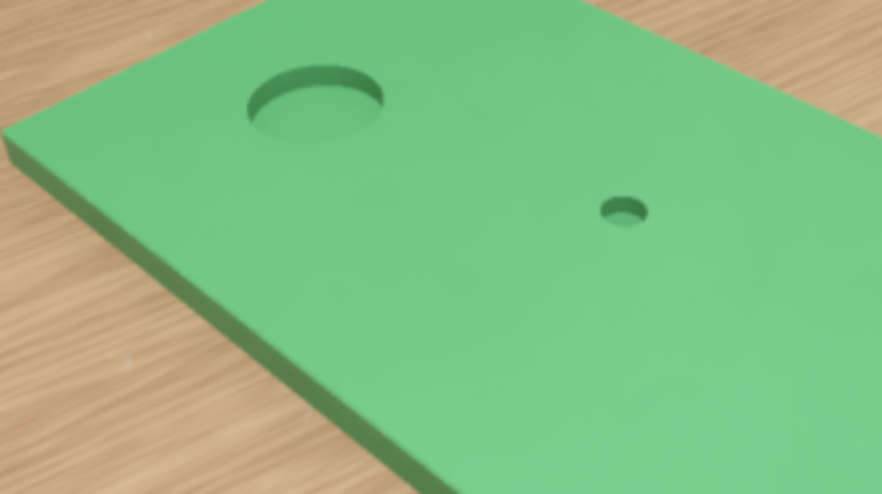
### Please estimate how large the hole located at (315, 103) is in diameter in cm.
3 cm

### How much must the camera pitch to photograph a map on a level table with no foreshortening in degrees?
48 deg

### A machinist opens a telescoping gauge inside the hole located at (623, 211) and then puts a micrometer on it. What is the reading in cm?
1 cm

